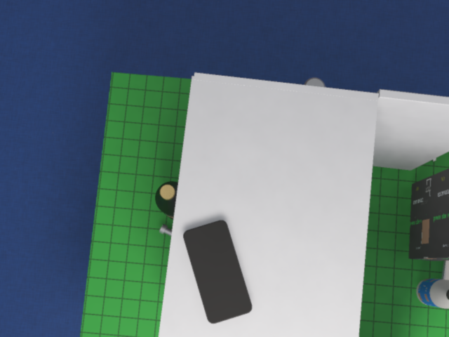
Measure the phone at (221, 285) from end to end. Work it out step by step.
Actual size: about 14.8 cm
Edge pixels: (203, 225), (231, 318)
Apparent size = sqrt((231 - 203)^2 + (318 - 225)^2) = 97 px
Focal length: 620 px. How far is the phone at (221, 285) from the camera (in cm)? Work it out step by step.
Distance = focal length * actual size / apparent size = 620 * 14.8 / 97 = 94.6 cm
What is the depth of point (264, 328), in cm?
95.7
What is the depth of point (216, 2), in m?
2.40
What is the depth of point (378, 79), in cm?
236.0
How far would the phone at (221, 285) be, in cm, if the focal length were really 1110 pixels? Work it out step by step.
Distance = focal length * actual size / apparent size = 1110 * 14.8 / 97 = 169.4 cm
